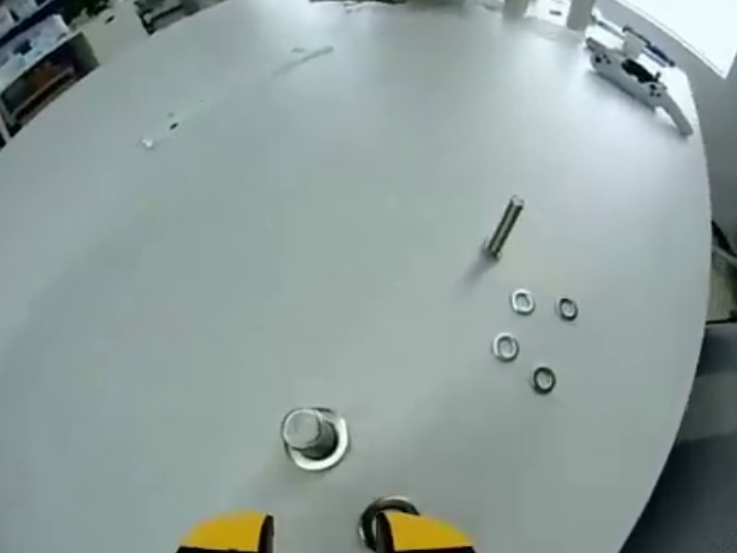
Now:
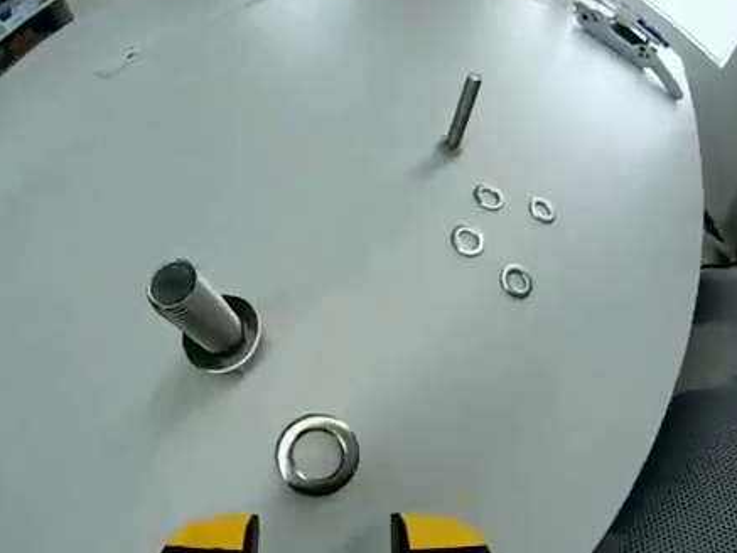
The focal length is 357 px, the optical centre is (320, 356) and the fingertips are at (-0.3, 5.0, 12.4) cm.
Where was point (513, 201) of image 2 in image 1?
[542, 302]
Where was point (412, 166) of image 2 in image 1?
[456, 275]
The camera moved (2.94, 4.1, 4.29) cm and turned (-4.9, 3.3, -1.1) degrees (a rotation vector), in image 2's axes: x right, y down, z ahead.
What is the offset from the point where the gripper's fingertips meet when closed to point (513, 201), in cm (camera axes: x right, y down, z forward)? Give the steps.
In image 1: (542, 302)
Lens distortion: too large to triangulate
Depth by eye: about 18.5 cm
Right of the camera: about 12.1 cm
Down from the camera: about -9.7 cm
Offset = (right, down, depth) - fingertips = (12.1, -9.7, 18.5) - (-0.3, 5.0, 12.4) = (12.4, -14.7, 6.1) cm
If I closed now, would that point be between the fingertips? no
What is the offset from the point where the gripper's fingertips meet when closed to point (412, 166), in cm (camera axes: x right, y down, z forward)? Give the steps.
In image 1: (456, 275)
Lens distortion: too large to triangulate
Depth by eye: about 19.2 cm
Right of the camera: about 5.7 cm
Down from the camera: about -11.7 cm
Offset = (right, down, depth) - fingertips = (5.7, -11.7, 19.2) - (-0.3, 5.0, 12.4) = (6.0, -16.7, 6.8) cm
If I closed now, would that point be between the fingertips? no
